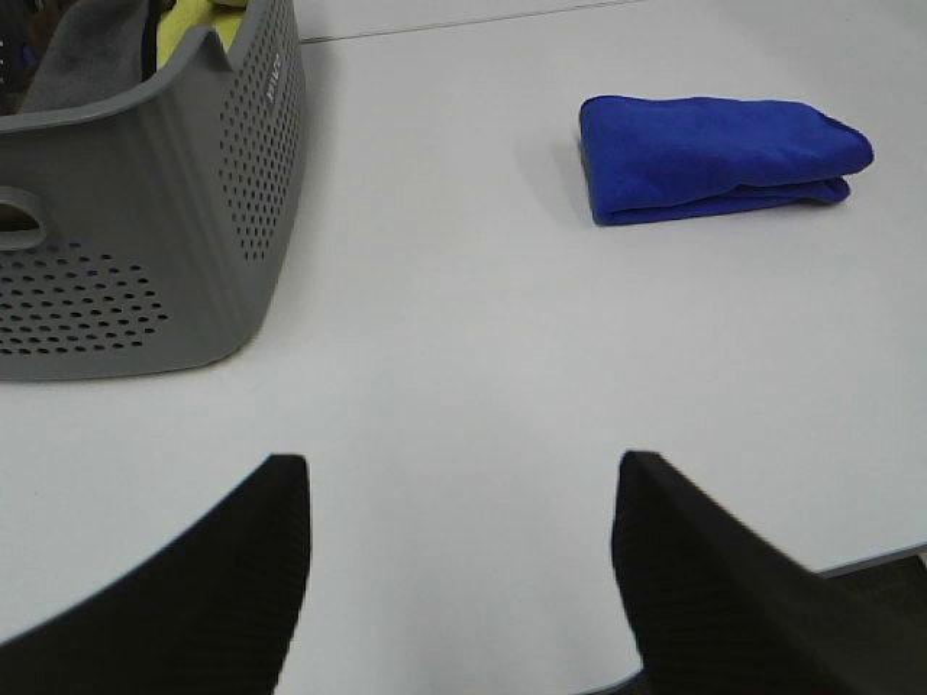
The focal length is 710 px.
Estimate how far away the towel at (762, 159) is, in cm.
48.1
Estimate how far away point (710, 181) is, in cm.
49.5
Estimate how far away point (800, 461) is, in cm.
39.3
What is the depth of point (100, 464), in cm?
40.2
